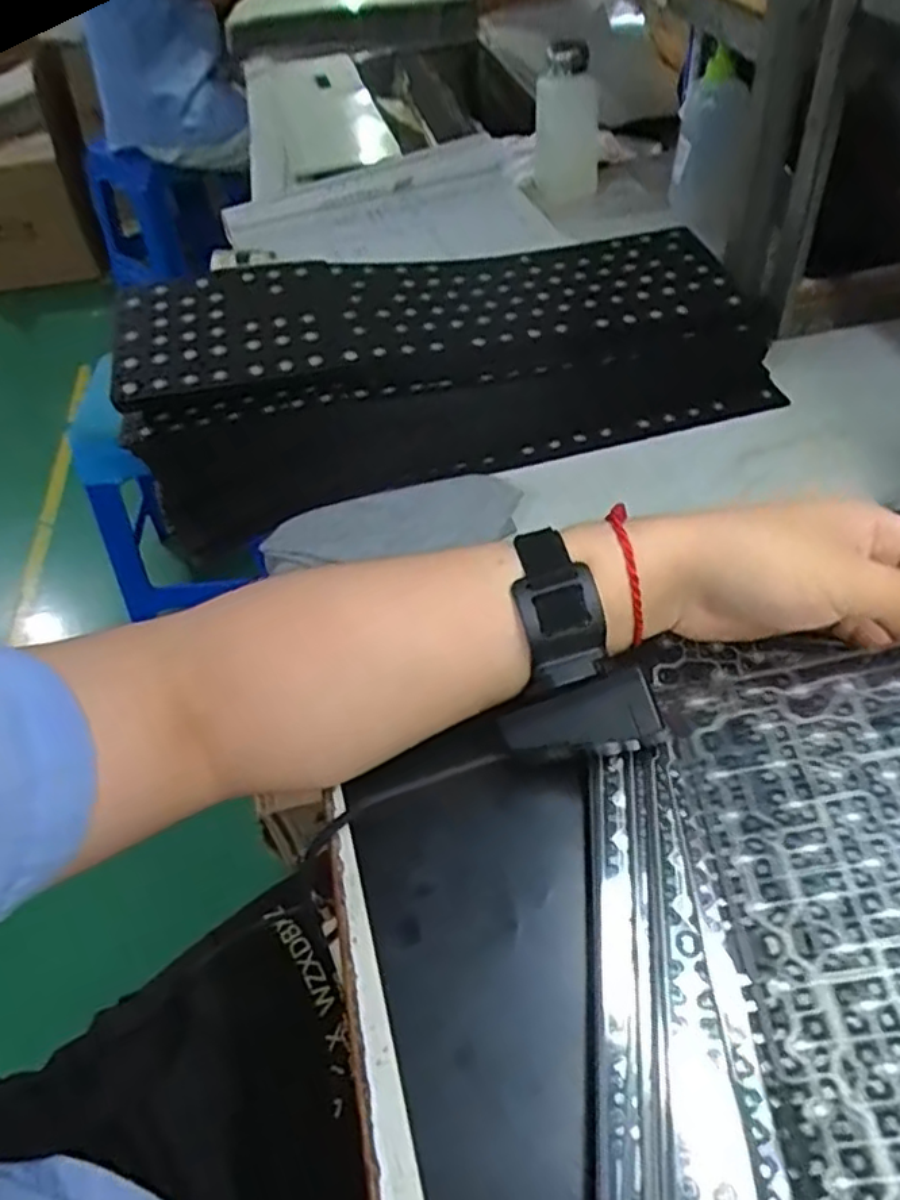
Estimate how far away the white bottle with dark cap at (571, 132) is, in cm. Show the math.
Endpoints: (566, 39), (566, 204)
Real size ~ 16.7 cm
Size in pixels = 204 - 39 = 165 px
Focal length ~ 780 px
Distance from the camera = focal length * real size / size in pixels = 780 * 16.7 / 165 = 78.9 cm
